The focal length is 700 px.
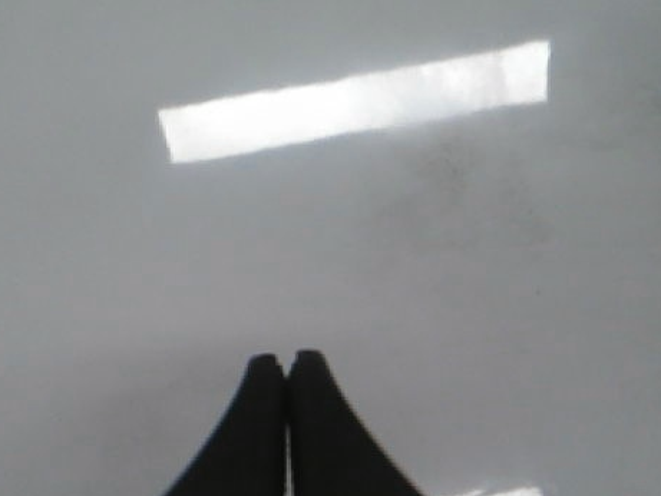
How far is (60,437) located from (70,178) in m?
0.081

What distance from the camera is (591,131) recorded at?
0.748 ft

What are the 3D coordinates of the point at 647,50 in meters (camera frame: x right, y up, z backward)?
(0.104, 0.065, -0.236)

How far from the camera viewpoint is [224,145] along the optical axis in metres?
0.228

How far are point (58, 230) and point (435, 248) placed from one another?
0.120 m

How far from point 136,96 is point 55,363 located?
0.298 feet

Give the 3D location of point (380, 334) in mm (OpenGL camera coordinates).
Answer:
(15, -26, -214)

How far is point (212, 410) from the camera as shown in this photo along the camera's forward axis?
0.690 feet

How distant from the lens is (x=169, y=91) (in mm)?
233

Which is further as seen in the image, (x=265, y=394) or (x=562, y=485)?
(x=562, y=485)

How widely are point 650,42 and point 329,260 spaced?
129 mm

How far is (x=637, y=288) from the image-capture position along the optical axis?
0.216m

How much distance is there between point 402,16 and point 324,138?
0.052 meters

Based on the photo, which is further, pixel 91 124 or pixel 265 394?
pixel 91 124

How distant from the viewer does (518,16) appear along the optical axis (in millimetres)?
239

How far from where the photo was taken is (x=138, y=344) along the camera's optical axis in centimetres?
21.4

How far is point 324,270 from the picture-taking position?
0.218 m

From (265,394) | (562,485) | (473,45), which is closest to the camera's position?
(265,394)

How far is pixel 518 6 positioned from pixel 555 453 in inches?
5.64

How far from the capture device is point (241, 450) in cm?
8.4

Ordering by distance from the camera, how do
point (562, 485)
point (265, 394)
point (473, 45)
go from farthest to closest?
point (473, 45)
point (562, 485)
point (265, 394)

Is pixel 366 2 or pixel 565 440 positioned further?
pixel 366 2

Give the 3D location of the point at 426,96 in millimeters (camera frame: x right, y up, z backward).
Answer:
(31, 50, -231)
